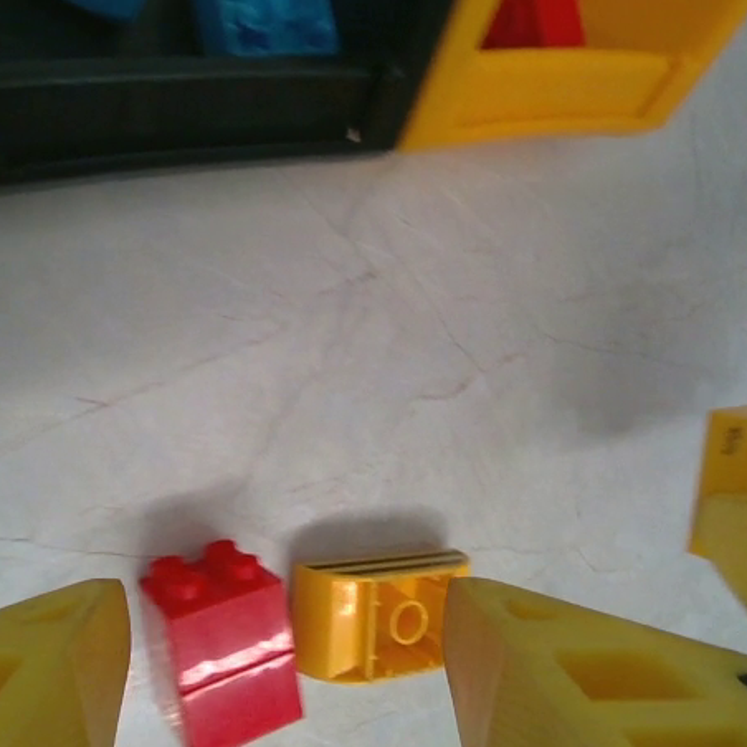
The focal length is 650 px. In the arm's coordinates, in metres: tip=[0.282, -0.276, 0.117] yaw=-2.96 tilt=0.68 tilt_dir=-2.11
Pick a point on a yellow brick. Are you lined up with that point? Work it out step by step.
Yellow brick: pixel (380, 617)
Spot straight below the gripper: (116, 508)
Error right in the image ≈ 0.075 m
Error up in the image ≈ -0.036 m
Image right, in the arm's axes = (cos(yaw), sin(yaw)) = (cos(-2.96), sin(-2.96)) = (-0.984, -0.181)
Image up, in the arm's axes = (-sin(yaw), cos(yaw)) = (0.181, -0.984)
Move = error right * image right + error up * image up = 0.075 * (-0.984, -0.181) + (-0.036) * (0.181, -0.984) = (-0.080, 0.022) m
New position = tip + move = (0.282, -0.276) + (-0.080, 0.022) = (0.202, -0.254) m
Length of the move = sqrt((-0.080)^2 + 0.022^2) = 0.083 m
Lined up (within 0.02 m)? 0.083 >= 0.02, so no
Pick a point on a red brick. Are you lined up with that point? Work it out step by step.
Red brick: pixel (218, 656)
Spot straight below the gripper: (116, 508)
Error right in the image ≈ 0.017 m
Error up in the image ≈ -0.034 m
Image right, in the arm's axes = (cos(yaw), sin(yaw)) = (cos(-2.96), sin(-2.96)) = (-0.984, -0.181)
Image up, in the arm's axes = (-sin(yaw), cos(yaw)) = (0.181, -0.984)
Move = error right * image right + error up * image up = 0.017 * (-0.984, -0.181) + (-0.034) * (0.181, -0.984) = (-0.023, 0.030) m
New position = tip + move = (0.282, -0.276) + (-0.023, 0.030) = (0.259, -0.246) m
Length of the move = sqrt((-0.023)^2 + 0.030^2) = 0.038 m
Lined up (within 0.02 m)? 0.038 >= 0.02, so no
